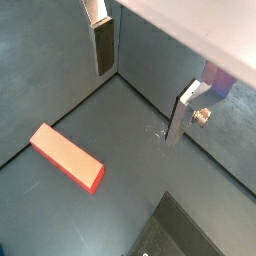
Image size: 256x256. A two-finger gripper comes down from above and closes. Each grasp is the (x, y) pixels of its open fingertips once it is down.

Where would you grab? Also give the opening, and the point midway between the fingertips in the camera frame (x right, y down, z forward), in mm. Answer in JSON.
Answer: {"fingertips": [[56, 175], [77, 143]], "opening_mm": 62, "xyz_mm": [-114, 45, 310]}

